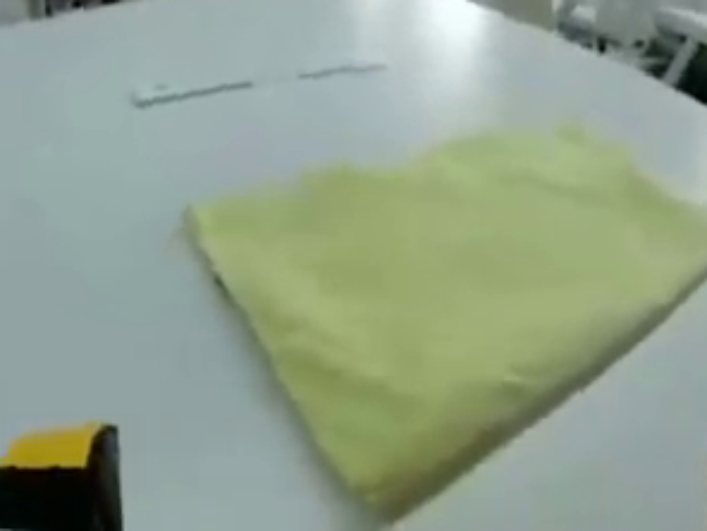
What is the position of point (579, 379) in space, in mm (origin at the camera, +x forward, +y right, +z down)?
(235, 113, 60)

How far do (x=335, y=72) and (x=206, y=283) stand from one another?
357 mm

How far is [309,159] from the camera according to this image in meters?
0.391

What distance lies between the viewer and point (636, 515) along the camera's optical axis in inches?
6.89

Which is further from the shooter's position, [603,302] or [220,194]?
[220,194]

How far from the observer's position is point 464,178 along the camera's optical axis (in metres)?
0.372

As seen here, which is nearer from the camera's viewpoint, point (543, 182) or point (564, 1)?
point (543, 182)

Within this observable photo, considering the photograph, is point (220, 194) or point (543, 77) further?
point (543, 77)

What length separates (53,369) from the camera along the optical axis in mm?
227

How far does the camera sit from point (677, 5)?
204.8 centimetres

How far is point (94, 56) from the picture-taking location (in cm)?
59.0

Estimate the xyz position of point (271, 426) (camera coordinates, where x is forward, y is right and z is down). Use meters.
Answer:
(0.215, -0.037, 0.071)

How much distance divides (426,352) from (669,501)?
0.141 m

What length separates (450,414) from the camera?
0.220 m

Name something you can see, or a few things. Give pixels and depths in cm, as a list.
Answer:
- yellow garment (450,295): 28.3 cm

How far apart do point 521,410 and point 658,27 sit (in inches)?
98.77

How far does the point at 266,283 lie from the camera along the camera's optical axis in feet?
0.912

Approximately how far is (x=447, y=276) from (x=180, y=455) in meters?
0.178
